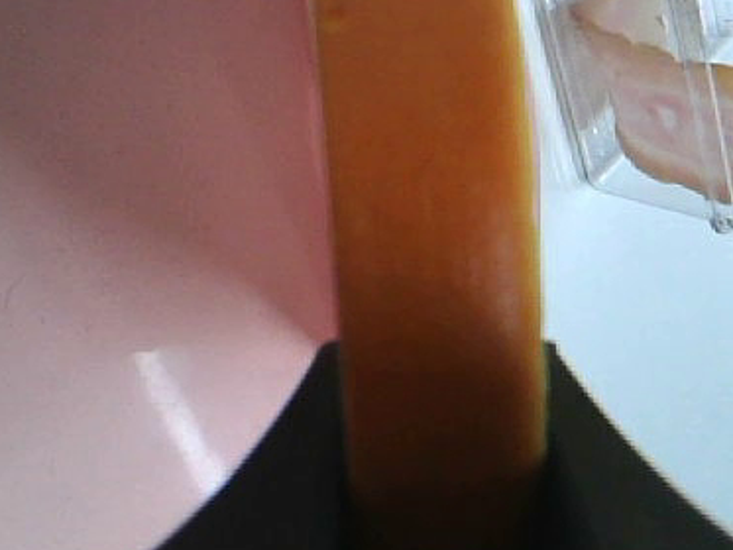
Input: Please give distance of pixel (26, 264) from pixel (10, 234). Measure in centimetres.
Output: ~0.6 cm.
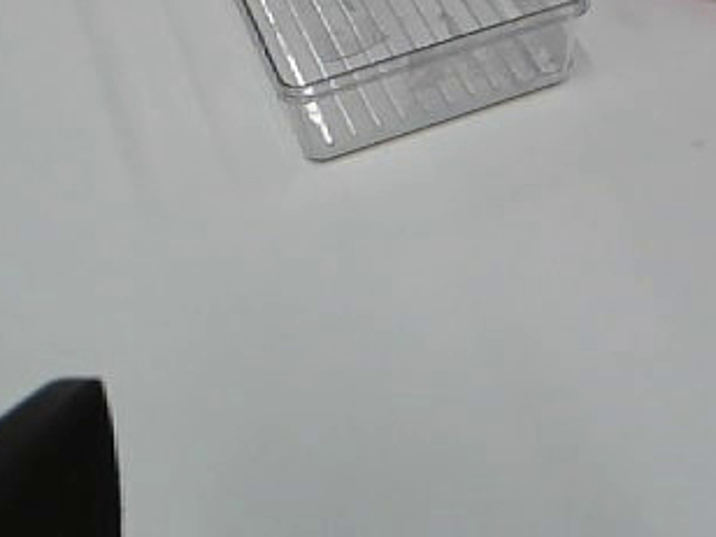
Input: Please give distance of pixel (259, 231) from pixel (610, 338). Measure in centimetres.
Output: ~14.3 cm.
